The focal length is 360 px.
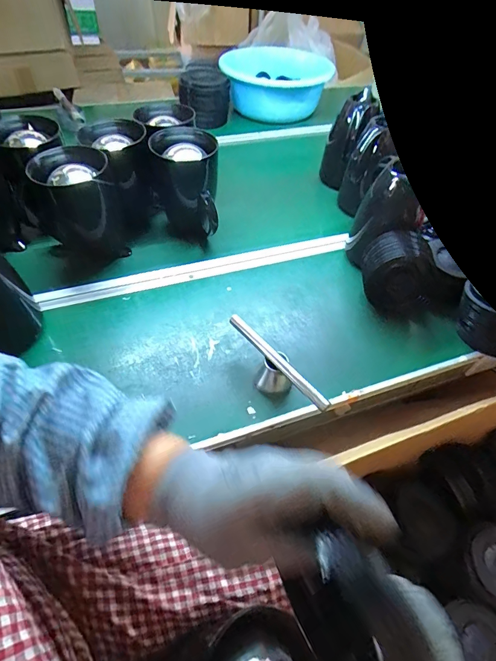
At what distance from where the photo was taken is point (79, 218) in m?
0.811

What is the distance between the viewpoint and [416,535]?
25.36 inches

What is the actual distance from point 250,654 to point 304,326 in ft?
1.566

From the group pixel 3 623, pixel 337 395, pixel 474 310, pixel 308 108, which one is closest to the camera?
pixel 3 623

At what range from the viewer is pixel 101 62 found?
1713 millimetres

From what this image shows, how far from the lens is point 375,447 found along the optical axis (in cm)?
56.0

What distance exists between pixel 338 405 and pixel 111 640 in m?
0.402

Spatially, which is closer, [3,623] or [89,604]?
[3,623]

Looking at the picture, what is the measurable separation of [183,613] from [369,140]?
87.0 centimetres

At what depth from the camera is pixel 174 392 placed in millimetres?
565

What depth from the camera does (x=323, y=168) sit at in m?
1.005

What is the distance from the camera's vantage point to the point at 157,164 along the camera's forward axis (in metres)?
0.733

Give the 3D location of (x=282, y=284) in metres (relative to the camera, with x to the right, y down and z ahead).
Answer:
(0.068, -0.093, 0.730)

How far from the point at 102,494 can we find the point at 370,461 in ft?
1.514

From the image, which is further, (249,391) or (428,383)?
(428,383)

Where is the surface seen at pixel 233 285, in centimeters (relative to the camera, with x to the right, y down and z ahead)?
(-2.9, -8.9, 72.3)

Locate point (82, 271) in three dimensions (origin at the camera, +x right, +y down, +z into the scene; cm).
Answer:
(-37.8, -13.4, 83.1)

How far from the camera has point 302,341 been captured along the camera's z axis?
0.652 m

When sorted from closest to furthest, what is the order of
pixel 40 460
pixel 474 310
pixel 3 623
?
pixel 3 623 → pixel 40 460 → pixel 474 310

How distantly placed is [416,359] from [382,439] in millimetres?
162

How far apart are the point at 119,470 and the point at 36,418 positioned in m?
0.076

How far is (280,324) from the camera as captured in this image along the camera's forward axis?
669 mm
